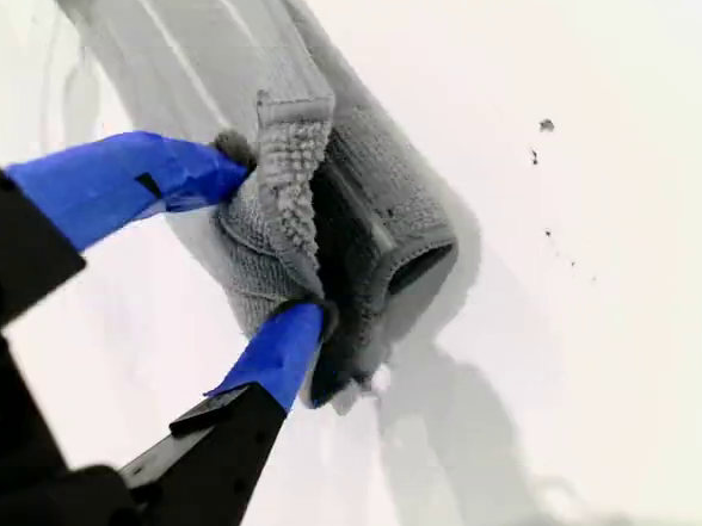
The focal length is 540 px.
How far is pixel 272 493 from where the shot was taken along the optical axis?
226mm

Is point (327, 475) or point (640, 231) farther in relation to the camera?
point (327, 475)

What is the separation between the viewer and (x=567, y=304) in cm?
14.7

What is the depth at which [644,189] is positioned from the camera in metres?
0.133

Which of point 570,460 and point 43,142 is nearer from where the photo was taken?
point 570,460

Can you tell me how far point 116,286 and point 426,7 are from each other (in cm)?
23.2

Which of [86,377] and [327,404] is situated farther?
[86,377]

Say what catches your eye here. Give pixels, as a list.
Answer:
- towel (376, 198)

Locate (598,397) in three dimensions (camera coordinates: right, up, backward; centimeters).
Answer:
(6.5, -3.6, -14.3)

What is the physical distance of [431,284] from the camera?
0.175 m

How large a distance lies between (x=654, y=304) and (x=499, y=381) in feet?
0.158

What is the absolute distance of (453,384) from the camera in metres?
0.171

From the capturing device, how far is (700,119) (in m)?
0.123

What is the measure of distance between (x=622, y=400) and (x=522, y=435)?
1.20 inches

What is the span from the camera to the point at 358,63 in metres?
0.189

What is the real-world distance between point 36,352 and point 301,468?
0.268 metres

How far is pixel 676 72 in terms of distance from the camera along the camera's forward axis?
12.5 centimetres

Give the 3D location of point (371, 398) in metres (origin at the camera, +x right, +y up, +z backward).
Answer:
(0.007, -0.048, -0.192)
